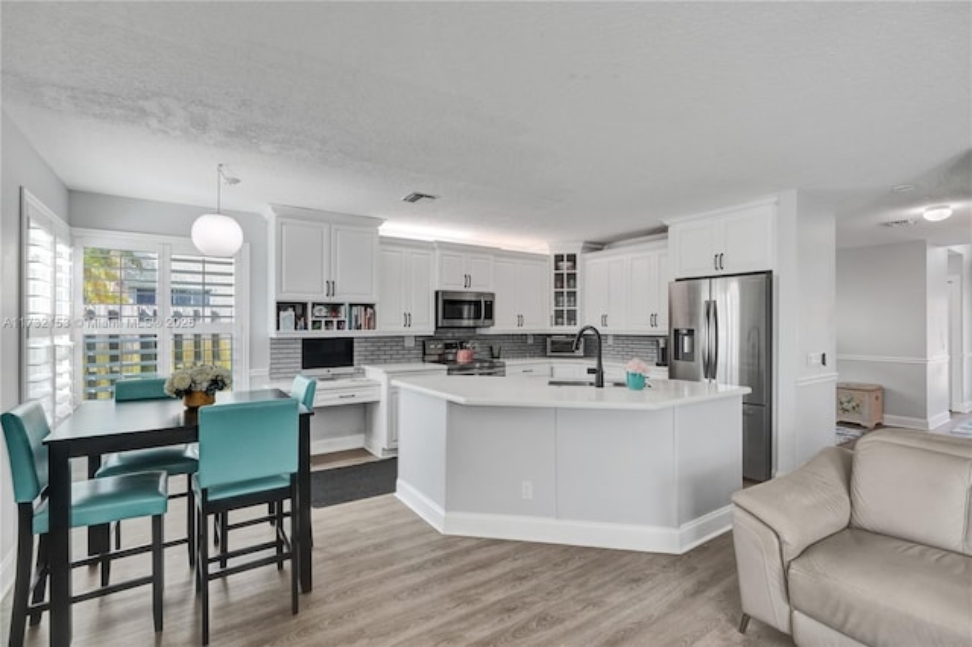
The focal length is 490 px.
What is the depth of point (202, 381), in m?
2.727
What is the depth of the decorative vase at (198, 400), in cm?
276.2
